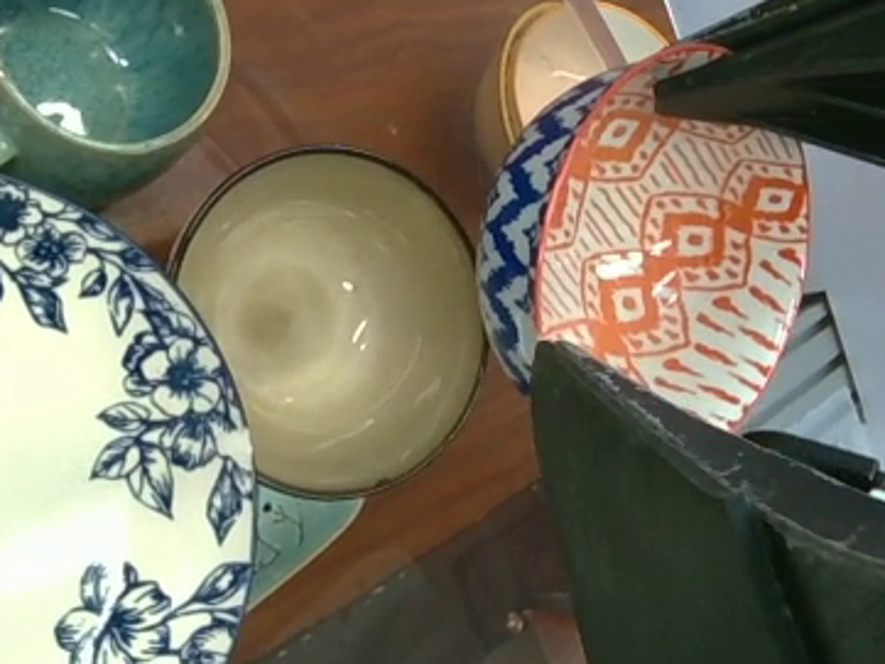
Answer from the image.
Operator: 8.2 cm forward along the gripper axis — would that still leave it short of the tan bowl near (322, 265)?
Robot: Yes.
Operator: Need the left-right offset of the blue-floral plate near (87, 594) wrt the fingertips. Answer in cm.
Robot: 6.0 cm left.
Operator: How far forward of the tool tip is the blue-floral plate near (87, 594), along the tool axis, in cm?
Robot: Around 3.0 cm.
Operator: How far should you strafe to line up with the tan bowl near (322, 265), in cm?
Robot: 1.8 cm right.
